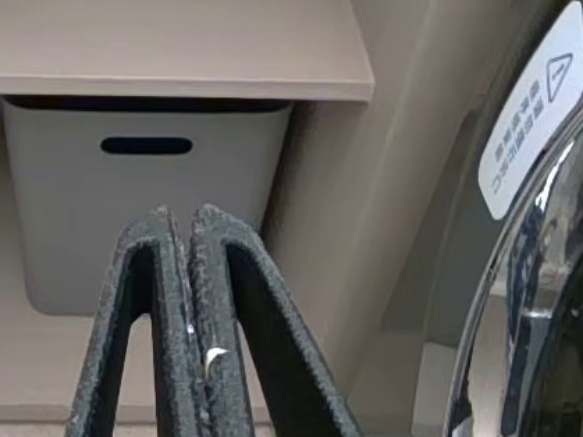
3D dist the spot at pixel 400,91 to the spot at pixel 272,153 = 23.2 cm
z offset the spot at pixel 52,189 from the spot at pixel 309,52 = 14.0 cm
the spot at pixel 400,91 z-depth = 59.4 cm
